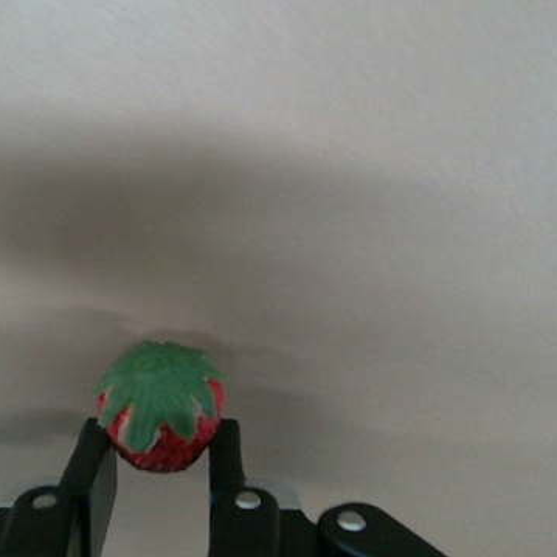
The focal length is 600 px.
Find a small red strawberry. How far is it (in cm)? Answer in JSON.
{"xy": [159, 401], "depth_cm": 14.4}
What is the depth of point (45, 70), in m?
0.15
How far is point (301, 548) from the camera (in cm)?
11.0
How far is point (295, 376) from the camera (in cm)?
17.8
